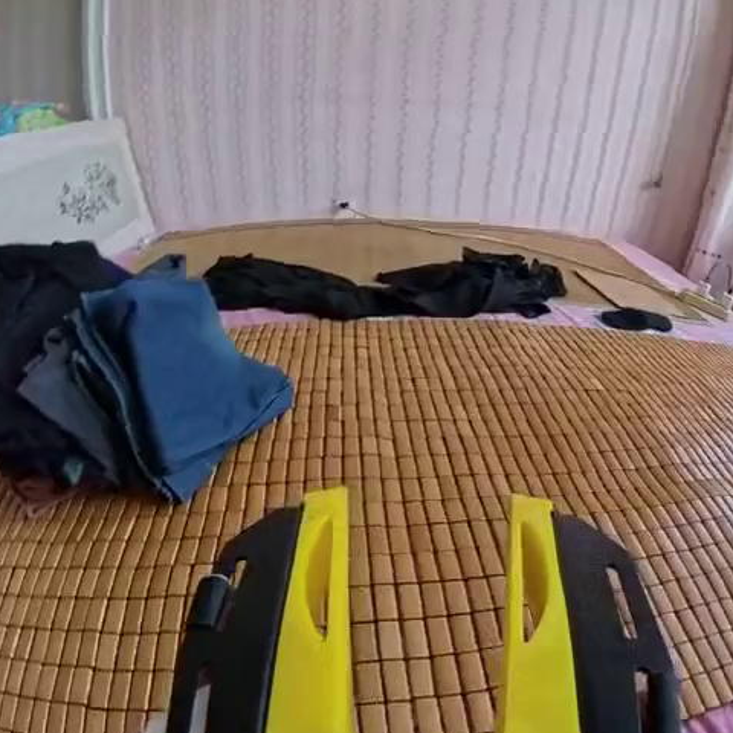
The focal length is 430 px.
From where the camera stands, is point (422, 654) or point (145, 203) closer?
point (422, 654)

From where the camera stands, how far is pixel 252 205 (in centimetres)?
165.4

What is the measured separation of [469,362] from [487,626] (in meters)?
0.47

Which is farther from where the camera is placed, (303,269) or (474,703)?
(303,269)

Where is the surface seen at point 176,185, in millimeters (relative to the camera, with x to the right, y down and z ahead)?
(-737, -730, 1583)

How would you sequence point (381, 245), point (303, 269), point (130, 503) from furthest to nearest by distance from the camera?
point (381, 245) → point (303, 269) → point (130, 503)

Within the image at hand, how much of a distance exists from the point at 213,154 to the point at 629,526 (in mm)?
1747

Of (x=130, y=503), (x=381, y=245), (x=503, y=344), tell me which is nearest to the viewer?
(x=130, y=503)

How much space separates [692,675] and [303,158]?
70.35 inches

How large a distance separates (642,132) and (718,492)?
1709mm

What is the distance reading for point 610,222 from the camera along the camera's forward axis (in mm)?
1705

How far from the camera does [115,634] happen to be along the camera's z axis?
30.5cm

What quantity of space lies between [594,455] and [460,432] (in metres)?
0.19

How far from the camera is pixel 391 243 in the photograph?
1.35 m

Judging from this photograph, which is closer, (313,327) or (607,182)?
(313,327)

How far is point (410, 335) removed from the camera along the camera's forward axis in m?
0.79

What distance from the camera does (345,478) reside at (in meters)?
0.47

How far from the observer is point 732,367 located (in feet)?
2.57

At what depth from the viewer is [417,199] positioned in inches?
65.99

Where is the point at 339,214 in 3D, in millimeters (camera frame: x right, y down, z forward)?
(-113, -596, 1686)

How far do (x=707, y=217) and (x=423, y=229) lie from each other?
4.278ft

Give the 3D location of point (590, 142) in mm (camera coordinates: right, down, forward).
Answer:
(843, -970, 1536)

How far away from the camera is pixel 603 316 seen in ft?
3.04
